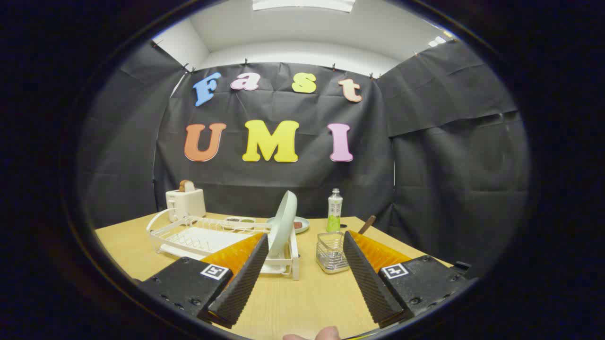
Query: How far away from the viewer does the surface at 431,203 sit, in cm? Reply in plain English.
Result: The estimated depth of the surface at 431,203 from the camera is 65.7 cm.
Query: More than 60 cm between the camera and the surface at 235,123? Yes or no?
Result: Yes
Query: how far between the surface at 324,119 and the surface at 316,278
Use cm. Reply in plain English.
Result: The distance from the surface at 324,119 to the surface at 316,278 is 101.7 cm.
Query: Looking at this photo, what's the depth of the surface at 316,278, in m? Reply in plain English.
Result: The camera is separated from the surface at 316,278 by 0.278 m.
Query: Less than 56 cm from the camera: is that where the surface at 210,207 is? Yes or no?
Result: No
